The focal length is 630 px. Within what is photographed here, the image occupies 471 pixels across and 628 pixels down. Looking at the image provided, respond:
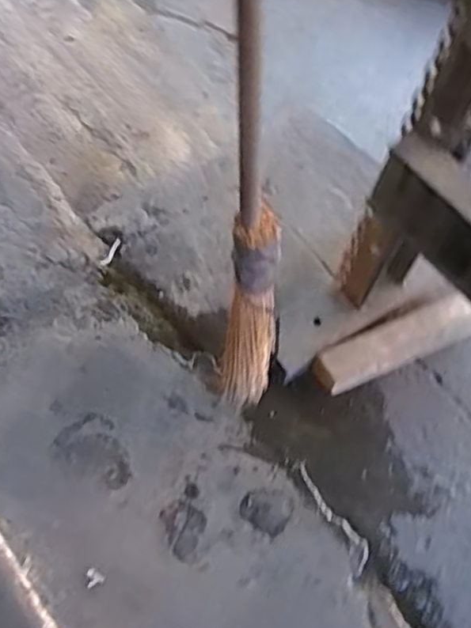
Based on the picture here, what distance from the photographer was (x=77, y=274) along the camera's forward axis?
55.33 inches

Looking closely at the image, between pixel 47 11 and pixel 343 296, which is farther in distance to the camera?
pixel 47 11

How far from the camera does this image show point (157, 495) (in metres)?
1.18

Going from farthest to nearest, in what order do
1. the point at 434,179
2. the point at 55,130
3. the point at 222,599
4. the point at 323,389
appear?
the point at 55,130 → the point at 323,389 → the point at 222,599 → the point at 434,179

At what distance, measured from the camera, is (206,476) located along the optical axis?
1.21 meters

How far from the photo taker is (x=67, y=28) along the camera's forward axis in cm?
232.5

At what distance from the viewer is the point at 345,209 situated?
4.994 ft

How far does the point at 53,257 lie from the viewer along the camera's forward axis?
1420mm

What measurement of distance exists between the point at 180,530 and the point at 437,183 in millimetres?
736

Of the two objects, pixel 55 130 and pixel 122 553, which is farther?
pixel 55 130

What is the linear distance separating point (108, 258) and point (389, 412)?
0.69 metres

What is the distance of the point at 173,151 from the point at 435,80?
132.5 cm

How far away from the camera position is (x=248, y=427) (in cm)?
126.0

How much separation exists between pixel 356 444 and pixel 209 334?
378mm

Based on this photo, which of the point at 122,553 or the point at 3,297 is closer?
the point at 122,553

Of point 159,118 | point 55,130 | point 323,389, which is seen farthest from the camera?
point 159,118

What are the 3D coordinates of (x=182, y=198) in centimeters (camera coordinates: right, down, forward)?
(-12.7, -27.1, 152.9)

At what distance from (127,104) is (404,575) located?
172.1 centimetres

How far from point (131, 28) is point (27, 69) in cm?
79.9

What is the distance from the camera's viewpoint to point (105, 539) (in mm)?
1130

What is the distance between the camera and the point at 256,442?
1250 mm

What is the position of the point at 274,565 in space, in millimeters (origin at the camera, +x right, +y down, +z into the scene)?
(72, 463, 1140)

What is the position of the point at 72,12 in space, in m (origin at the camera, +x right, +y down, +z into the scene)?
(-0.591, -1.083, 2.357)
